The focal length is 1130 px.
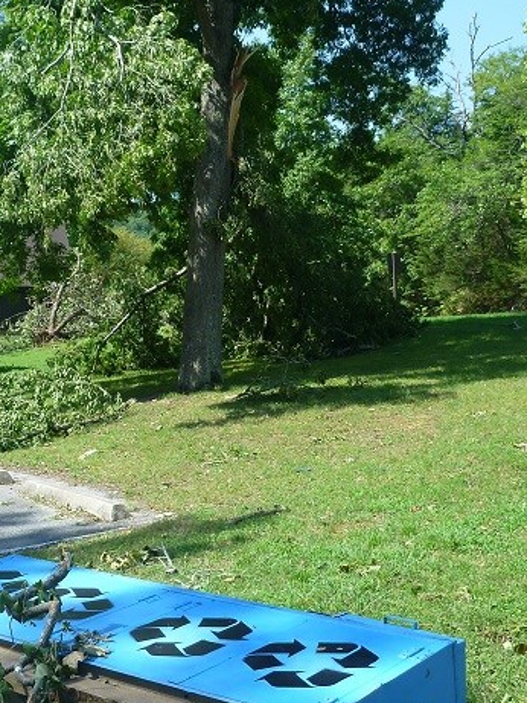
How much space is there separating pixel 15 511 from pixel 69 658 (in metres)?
5.66

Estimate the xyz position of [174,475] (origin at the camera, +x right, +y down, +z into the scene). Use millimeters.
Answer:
(-809, 1117, 10197)

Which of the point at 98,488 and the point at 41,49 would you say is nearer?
the point at 98,488

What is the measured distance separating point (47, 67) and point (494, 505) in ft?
27.5

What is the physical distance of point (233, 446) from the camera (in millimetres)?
11473

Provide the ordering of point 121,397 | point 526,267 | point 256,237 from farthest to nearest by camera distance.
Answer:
point 526,267 > point 256,237 > point 121,397

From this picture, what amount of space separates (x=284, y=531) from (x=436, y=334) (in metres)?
15.6

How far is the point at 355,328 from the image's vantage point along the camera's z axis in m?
21.1

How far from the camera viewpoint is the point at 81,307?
1139 inches

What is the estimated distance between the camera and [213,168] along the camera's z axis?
16409mm

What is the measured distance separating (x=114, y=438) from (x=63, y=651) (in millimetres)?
9104

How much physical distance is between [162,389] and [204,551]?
33.8 ft

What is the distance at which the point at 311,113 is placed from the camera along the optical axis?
23018 mm

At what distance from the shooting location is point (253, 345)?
848 inches

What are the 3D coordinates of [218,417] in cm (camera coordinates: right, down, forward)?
(-54, 79, 1355)

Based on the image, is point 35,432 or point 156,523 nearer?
point 156,523

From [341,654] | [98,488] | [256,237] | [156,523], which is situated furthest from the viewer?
[256,237]

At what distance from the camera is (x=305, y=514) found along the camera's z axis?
797cm

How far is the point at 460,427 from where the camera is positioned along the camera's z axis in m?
11.0

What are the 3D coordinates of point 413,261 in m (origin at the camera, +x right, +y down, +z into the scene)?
(4.98, -3.00, 37.84)

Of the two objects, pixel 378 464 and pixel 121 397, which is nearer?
pixel 378 464

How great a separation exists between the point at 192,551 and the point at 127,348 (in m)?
13.4

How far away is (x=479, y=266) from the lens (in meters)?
36.4
